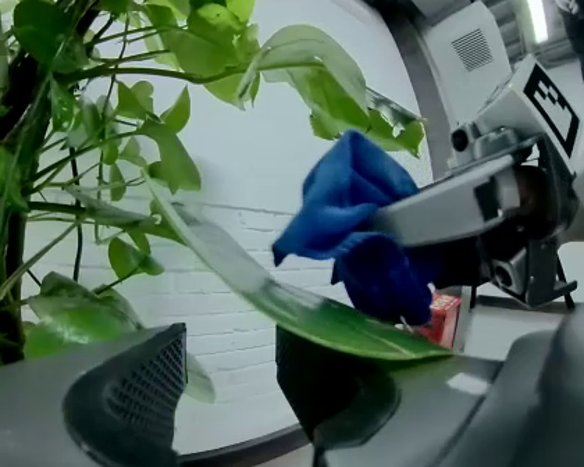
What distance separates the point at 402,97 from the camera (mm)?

1405mm

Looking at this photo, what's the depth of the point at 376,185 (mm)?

134mm

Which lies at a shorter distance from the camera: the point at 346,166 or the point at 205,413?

The point at 346,166

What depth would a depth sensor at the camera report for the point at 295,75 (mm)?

233mm

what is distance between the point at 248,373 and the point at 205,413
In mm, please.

202mm

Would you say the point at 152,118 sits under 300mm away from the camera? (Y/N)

Y

